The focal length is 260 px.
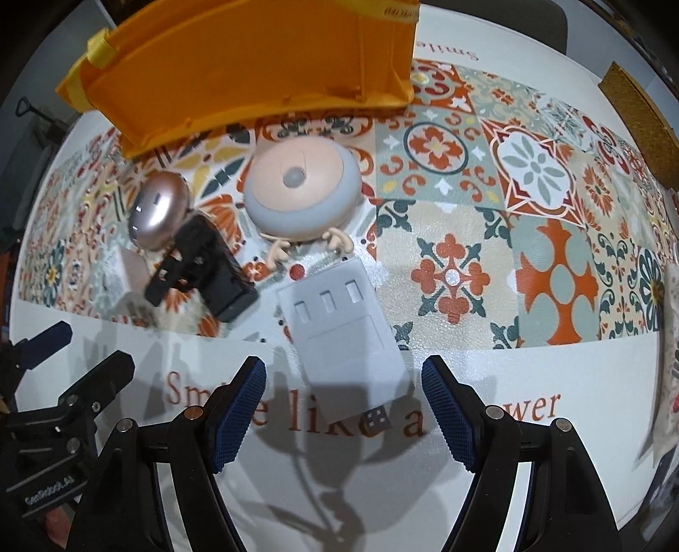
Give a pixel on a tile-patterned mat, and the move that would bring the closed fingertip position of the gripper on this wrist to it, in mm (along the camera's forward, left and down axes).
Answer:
(531, 178), offset (26, -149, -127)

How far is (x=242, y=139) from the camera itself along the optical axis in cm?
17.8

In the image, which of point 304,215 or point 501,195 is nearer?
point 304,215

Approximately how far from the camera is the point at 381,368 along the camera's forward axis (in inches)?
4.85

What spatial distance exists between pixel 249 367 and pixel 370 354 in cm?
5.7

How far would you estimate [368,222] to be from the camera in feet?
0.509

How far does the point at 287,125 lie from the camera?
177mm

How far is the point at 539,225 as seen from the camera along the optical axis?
0.147 meters

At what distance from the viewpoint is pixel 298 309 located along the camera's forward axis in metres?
0.132

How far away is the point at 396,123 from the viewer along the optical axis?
0.169m

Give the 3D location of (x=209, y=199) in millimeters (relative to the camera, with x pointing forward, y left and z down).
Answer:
(168, 99, -69)

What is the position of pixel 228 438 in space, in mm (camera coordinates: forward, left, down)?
(73, 39, 49)

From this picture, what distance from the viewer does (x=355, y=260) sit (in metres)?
0.134

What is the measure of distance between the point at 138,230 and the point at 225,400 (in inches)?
5.65

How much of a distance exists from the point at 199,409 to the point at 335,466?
0.095 meters

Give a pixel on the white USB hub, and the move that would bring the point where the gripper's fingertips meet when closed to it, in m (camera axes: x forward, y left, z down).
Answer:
(346,331), offset (-0.001, 0.000, -0.017)

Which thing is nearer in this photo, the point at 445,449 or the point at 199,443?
the point at 199,443

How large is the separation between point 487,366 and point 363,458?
0.298ft
